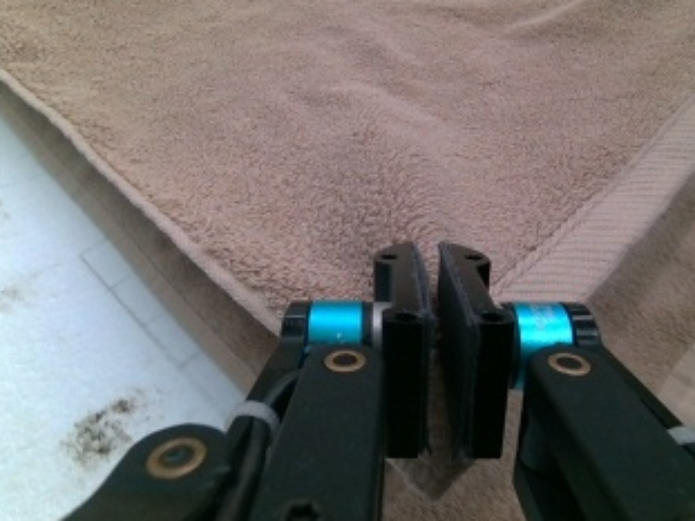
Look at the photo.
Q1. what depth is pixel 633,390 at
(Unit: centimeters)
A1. Approximately 6.8 cm

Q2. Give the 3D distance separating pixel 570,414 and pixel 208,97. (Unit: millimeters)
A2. Approximately 231 mm

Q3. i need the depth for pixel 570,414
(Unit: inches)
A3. Approximately 2.3 in

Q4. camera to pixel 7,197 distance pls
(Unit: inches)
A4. Approximately 8.7 in

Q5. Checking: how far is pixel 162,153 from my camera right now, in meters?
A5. Approximately 0.214 m

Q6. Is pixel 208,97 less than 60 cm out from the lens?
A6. Yep

